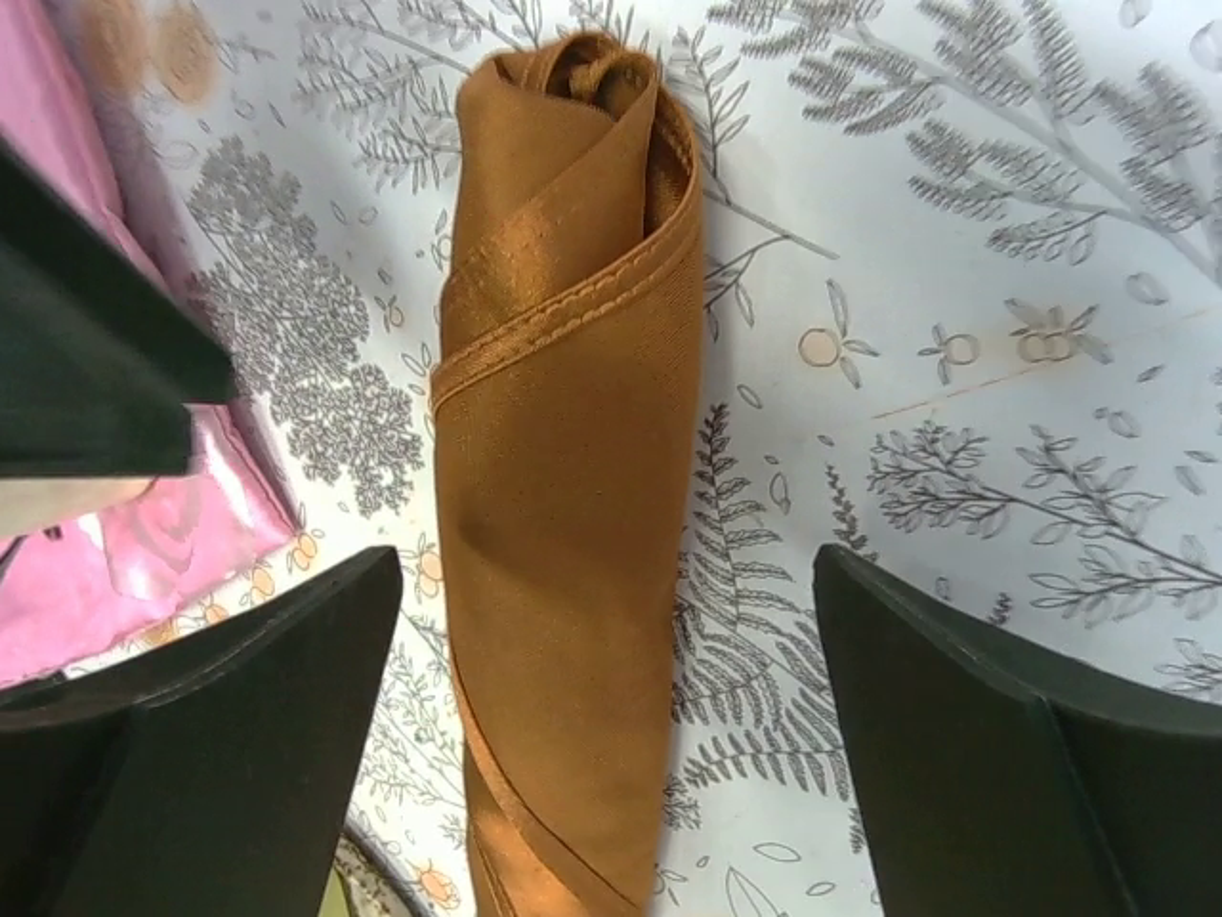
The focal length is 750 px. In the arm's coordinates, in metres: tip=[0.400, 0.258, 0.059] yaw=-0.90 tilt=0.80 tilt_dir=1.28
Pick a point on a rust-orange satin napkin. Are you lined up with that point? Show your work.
Rust-orange satin napkin: pixel (566, 381)
Where the gripper would land, going straight down: (647, 538)
Gap right in the picture: about -0.010 m
Gap up in the picture: about 0.036 m
Picture right, in the arm's axes = (cos(yaw), sin(yaw)) = (cos(-0.90), sin(-0.90)) = (0.622, -0.783)
Picture up, in the arm's axes = (-sin(yaw), cos(yaw)) = (0.783, 0.622)
Move = gap right * picture right + gap up * picture up = -0.010 * (0.622, -0.783) + 0.036 * (0.783, 0.622) = (0.022, 0.030) m
Target = tip + move = (0.400, 0.258) + (0.022, 0.030) = (0.422, 0.288) m
Length of the move = sqrt(0.022^2 + 0.030^2) = 0.037 m
Lined up (within 0.02 m)? 0.037 >= 0.02, so no
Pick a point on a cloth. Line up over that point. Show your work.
Cloth: pixel (884, 148)
Where the gripper would land, going straight down: (647, 538)
Gap right in the picture: about 0.039 m
Gap up in the picture: about 0.080 m
Picture right, in the arm's axes = (cos(yaw), sin(yaw)) = (cos(-0.90), sin(-0.90)) = (0.622, -0.783)
Picture up, in the arm's axes = (-sin(yaw), cos(yaw)) = (0.783, 0.622)
Move = gap right * picture right + gap up * picture up = 0.039 * (0.622, -0.783) + 0.080 * (0.783, 0.622) = (0.087, 0.019) m
Target = tip + move = (0.400, 0.258) + (0.087, 0.019) = (0.487, 0.277) m
Length of the move = sqrt(0.087^2 + 0.019^2) = 0.089 m
Already lined up (within 0.02 m)? 0.089 >= 0.02, so no
